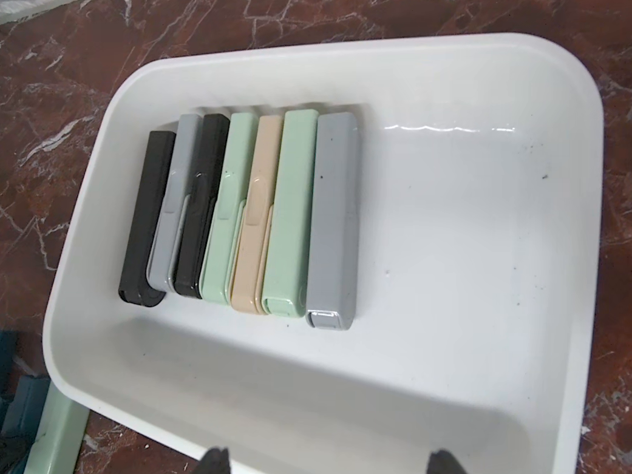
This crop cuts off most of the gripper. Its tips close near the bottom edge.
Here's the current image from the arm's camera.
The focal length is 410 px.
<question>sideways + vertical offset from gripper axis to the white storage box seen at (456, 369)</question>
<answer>8.3 cm to the right, then 10.0 cm down.</answer>
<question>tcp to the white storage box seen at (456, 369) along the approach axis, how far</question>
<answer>Around 13.5 cm.</answer>
